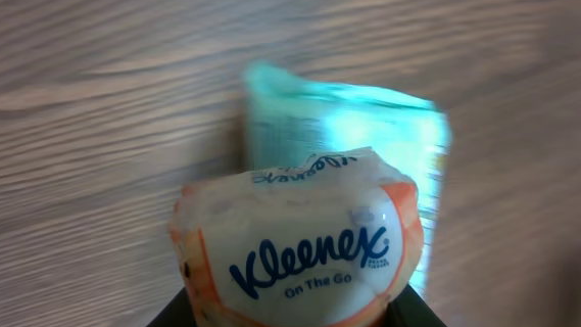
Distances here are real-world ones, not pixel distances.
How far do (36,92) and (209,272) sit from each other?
203 millimetres

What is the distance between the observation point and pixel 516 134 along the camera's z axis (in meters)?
0.250

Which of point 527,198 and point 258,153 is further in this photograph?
point 527,198

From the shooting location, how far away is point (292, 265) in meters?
0.064

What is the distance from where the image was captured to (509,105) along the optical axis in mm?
245

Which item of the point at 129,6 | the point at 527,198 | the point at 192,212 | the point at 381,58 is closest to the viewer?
the point at 192,212

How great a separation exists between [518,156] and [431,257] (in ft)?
0.334

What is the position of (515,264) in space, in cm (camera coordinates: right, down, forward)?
(18.5, 8.3, 27.2)

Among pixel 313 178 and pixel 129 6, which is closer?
pixel 313 178

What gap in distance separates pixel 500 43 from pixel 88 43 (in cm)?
27.5

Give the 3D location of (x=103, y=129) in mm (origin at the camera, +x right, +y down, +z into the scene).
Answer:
(-118, -22, 207)

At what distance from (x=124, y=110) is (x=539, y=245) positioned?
333 millimetres

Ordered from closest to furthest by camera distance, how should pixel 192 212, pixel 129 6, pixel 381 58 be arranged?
pixel 192 212, pixel 129 6, pixel 381 58

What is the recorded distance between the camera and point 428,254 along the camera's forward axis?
0.258 m

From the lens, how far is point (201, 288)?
0.066 metres

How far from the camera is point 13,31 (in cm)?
19.0

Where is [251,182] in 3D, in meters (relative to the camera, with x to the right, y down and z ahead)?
(-0.009, 0.004, 0.074)

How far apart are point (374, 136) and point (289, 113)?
0.195 ft

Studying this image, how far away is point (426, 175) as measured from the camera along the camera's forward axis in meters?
0.236

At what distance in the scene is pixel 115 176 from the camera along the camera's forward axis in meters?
0.214

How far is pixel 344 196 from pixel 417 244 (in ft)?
0.068

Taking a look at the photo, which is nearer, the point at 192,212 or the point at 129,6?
the point at 192,212

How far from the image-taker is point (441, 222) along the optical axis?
0.836 ft
